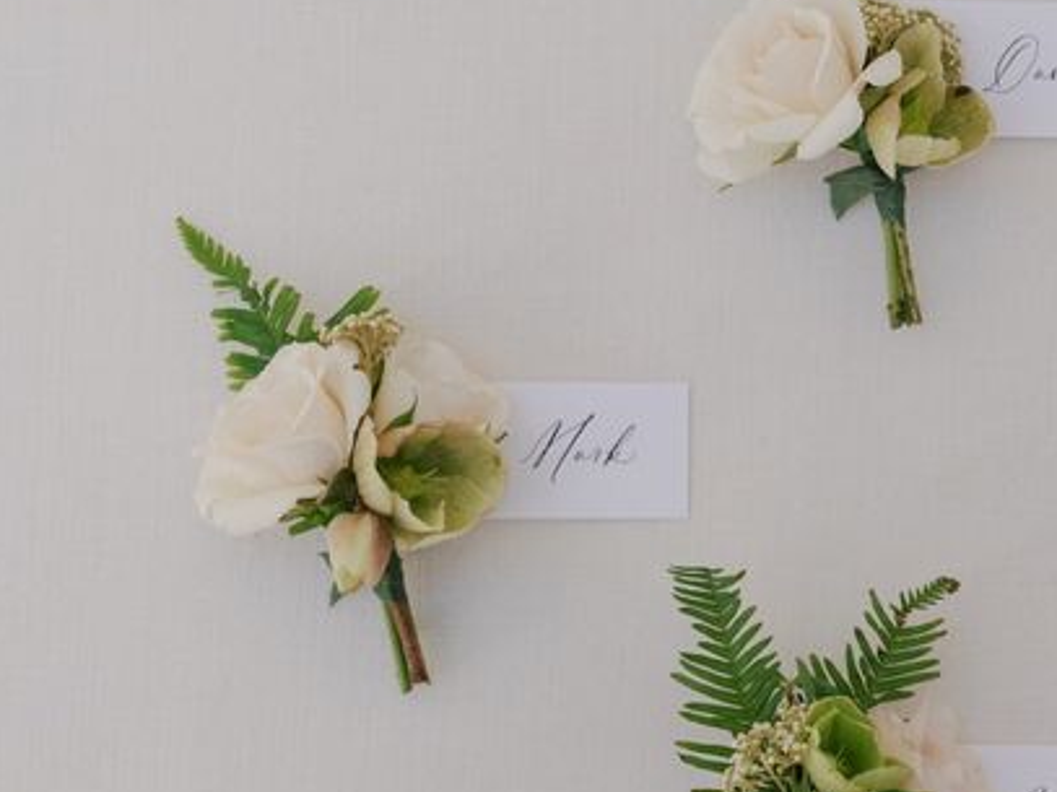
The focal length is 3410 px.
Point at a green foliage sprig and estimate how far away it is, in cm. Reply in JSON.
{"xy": [258, 307], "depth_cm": 74.3}
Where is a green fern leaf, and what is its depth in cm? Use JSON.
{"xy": [723, 671], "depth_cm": 73.8}
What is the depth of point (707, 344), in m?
0.763
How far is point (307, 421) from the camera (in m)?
0.719
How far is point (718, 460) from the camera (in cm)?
76.2
